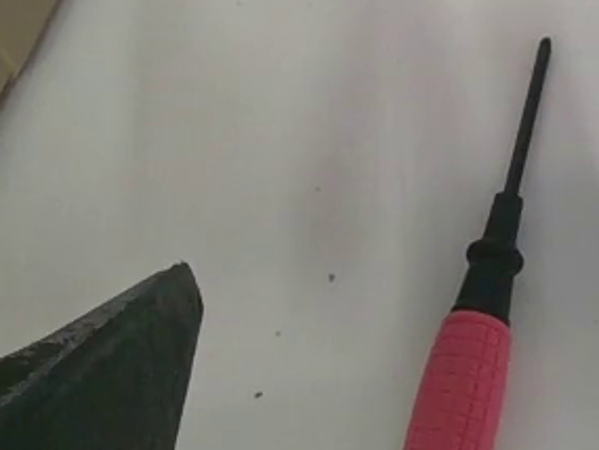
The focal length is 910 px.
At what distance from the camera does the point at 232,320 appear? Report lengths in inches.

10.6 inches

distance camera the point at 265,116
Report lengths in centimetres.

30.5 centimetres

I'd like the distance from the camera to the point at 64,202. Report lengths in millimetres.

305 millimetres

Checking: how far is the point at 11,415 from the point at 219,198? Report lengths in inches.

7.8 inches

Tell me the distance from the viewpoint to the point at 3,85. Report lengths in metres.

0.322 metres

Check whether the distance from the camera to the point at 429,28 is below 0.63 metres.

yes

